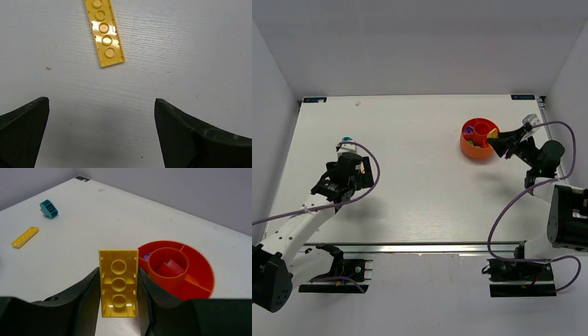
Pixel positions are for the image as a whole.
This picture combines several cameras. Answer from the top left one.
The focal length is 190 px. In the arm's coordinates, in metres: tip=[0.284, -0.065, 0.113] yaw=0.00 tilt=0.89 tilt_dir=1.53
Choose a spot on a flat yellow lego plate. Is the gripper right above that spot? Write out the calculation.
Flat yellow lego plate: at (104, 27)
Going straight down, the gripper lands at: (100, 93)
Error right in the image: about 0.005 m
Error up in the image: about 0.084 m
Image right, in the arm's axes = (cos(yaw), sin(yaw)) = (cos(0.00), sin(0.00)) = (1.000, 0.000)
Image up, in the arm's axes = (-sin(yaw), cos(yaw)) = (0.000, 1.000)
Move = error right * image right + error up * image up = 0.005 * (1.000, 0.000) + 0.084 * (0.000, 1.000) = (0.005, 0.084) m
Target = tip + move = (0.284, -0.065) + (0.005, 0.084) = (0.289, 0.019) m
Length of the move = sqrt(0.005^2 + 0.084^2) = 0.084 m
Lined up (within 0.02 m)? 0.084 >= 0.02, so no
